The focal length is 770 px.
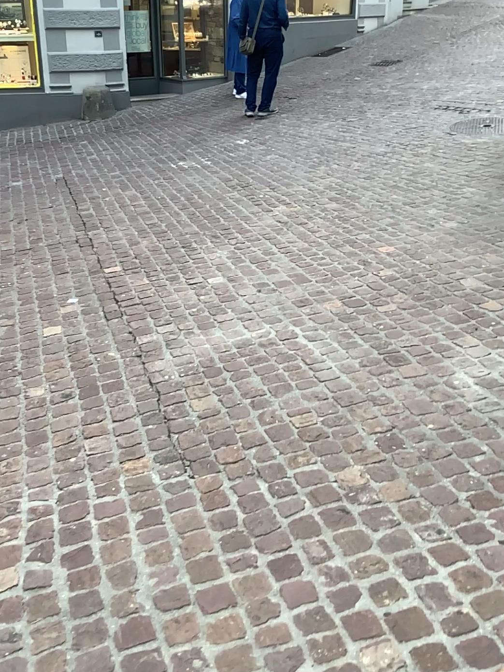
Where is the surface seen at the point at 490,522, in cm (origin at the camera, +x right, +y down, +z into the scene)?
(67, 52, 220)

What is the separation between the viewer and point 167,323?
3.77 metres

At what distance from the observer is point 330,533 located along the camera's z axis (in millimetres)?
2226

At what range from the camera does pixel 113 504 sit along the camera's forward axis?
8.09ft

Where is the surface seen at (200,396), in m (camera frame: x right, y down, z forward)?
(-0.20, 0.24, 3.07)

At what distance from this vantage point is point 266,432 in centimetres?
277

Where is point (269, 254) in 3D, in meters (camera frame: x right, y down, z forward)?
(0.10, -0.48, 4.55)

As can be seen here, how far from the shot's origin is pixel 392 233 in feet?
15.5

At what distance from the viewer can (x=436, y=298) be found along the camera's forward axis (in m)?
3.72

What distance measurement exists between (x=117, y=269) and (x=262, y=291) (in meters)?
1.04

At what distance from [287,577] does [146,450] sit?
0.84 metres

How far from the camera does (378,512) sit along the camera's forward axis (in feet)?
7.51

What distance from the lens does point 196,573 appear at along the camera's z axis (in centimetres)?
214

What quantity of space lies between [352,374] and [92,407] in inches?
41.4

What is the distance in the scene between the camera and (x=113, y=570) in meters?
2.18

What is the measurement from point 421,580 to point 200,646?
0.59 metres
